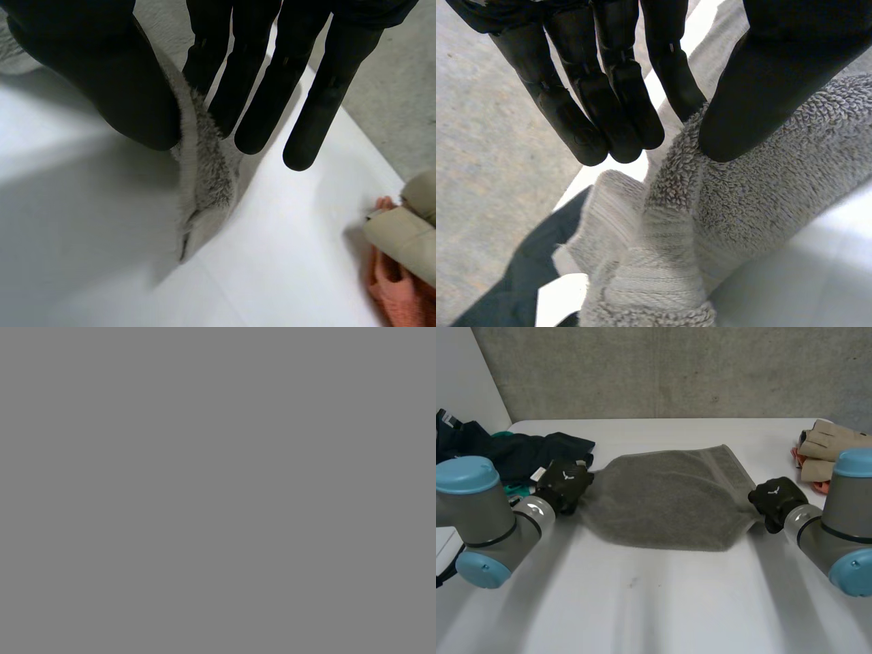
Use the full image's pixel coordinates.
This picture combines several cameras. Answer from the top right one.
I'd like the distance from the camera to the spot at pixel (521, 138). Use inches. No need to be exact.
21 inches
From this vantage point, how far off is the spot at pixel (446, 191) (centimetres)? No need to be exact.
47 centimetres
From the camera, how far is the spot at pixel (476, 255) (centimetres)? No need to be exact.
50 centimetres
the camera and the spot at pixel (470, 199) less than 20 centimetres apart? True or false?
False
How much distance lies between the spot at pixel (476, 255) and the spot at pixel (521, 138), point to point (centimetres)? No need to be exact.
24 centimetres
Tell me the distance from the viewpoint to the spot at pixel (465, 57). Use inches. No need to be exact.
18 inches
